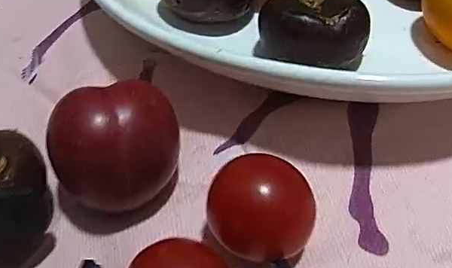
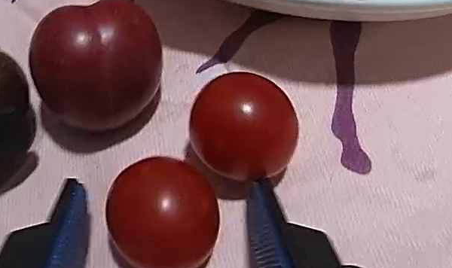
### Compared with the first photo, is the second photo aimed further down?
yes

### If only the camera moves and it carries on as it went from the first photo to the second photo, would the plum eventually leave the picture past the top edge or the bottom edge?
the top edge

